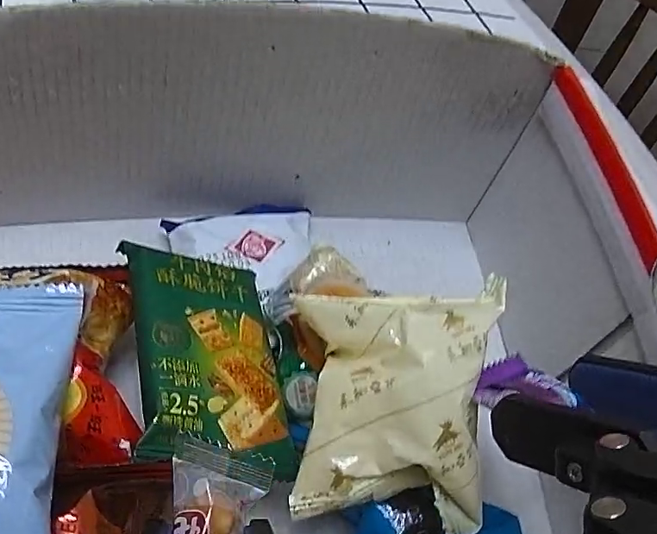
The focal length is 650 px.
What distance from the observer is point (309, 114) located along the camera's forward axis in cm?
25.2

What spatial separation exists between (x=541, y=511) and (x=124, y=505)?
0.579 ft

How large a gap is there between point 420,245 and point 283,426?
0.141m

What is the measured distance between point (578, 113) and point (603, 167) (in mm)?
27

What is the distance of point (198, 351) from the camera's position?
200 mm

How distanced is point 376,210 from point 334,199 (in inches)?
0.95

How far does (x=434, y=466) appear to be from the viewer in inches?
6.95

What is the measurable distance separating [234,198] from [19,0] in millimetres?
224

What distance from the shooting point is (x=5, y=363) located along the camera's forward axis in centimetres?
15.1

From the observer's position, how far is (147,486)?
164 mm

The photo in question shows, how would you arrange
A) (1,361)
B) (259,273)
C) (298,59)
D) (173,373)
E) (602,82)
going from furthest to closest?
(602,82) > (259,273) > (298,59) > (173,373) > (1,361)

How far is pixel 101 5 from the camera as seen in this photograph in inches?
7.59

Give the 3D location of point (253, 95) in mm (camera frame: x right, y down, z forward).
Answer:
(-26, -65, 238)

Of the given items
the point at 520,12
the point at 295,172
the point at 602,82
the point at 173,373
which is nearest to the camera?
the point at 173,373

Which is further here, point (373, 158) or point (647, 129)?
point (647, 129)

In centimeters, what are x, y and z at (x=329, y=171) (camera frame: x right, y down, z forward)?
(0.1, -4.2, 28.1)

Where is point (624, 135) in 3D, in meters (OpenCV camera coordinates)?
(0.219, -0.103, 0.434)

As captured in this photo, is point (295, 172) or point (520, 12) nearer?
point (295, 172)

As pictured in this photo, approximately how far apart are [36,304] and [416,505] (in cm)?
13.3

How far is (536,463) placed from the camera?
16.0cm

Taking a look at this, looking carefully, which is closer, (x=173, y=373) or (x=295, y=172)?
(x=173, y=373)

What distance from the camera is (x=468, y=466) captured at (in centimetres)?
18.4

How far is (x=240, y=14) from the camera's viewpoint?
20.9 centimetres
